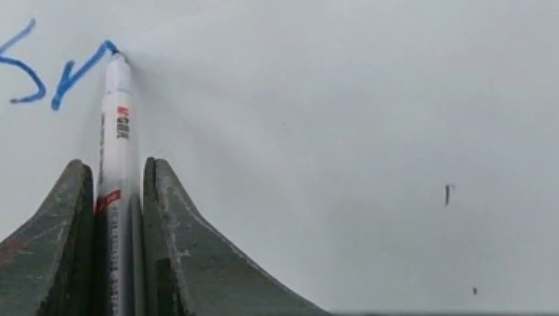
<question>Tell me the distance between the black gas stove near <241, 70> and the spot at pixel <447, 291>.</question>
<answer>Not in the image</answer>
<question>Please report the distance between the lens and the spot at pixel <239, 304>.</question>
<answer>78 mm</answer>
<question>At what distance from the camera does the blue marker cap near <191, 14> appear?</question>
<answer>No blue marker cap in view</answer>
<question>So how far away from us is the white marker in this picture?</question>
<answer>152 mm</answer>
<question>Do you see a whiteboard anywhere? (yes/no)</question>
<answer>Yes</answer>
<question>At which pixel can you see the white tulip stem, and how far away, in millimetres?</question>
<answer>Can't see any white tulip stem</answer>
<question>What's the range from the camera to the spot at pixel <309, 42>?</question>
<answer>194 mm</answer>
